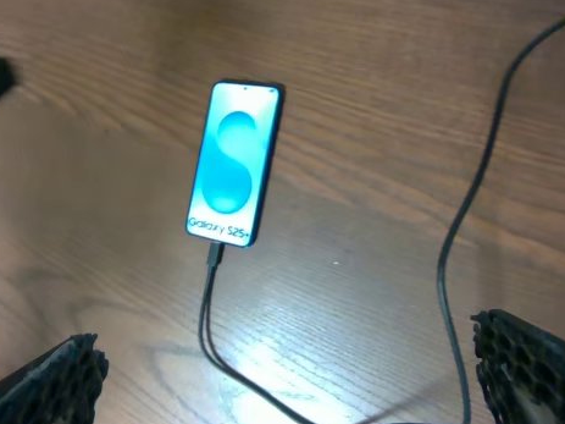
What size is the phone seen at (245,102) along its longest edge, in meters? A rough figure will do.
It's about 0.16 m long.
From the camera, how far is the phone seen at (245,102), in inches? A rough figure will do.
15 in.
